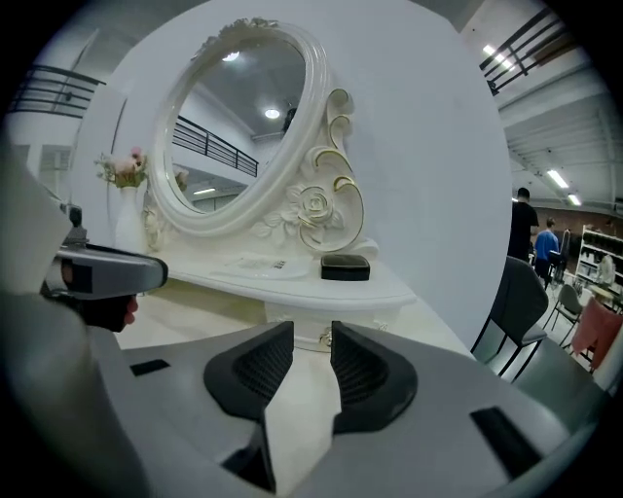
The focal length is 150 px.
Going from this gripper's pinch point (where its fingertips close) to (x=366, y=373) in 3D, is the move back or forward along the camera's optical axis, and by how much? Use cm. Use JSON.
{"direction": "back", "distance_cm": 4.2}

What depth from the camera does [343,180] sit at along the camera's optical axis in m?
0.23

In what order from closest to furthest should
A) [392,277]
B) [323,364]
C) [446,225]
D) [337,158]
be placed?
1. [323,364]
2. [392,277]
3. [337,158]
4. [446,225]

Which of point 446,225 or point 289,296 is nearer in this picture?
point 289,296

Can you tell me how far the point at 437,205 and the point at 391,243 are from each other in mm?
138

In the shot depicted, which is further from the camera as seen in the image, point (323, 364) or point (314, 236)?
point (314, 236)

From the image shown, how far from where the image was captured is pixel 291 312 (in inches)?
6.10

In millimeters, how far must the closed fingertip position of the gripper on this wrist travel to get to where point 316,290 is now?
55

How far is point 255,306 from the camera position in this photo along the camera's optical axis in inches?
10.42

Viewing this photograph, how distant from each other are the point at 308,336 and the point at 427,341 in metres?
0.18

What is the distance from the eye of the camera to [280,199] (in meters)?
0.26

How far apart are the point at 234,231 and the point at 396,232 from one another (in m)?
0.33

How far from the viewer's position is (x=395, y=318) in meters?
0.14

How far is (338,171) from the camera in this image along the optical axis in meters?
0.23

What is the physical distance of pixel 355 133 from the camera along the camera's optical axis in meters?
0.23

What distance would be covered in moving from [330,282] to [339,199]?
14.3 centimetres

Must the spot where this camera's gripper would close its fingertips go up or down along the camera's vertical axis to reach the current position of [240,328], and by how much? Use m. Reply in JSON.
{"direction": "down", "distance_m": 0.075}

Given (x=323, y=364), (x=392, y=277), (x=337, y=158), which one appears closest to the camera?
(x=323, y=364)

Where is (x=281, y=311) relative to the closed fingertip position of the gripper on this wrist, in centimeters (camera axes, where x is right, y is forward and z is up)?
(-2.6, 5.1, -1.8)

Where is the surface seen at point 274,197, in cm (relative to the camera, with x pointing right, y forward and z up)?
(-6.8, 25.4, 9.2)

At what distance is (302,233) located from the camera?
262 millimetres

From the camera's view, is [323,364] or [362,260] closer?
[323,364]

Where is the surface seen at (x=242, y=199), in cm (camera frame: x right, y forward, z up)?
(-12.9, 25.5, 9.3)

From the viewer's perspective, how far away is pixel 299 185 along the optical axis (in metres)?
0.25

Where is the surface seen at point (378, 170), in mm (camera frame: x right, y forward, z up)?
(127, 249, 150)

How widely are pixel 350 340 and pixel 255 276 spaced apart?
0.15 meters

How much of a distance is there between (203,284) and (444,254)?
472 mm
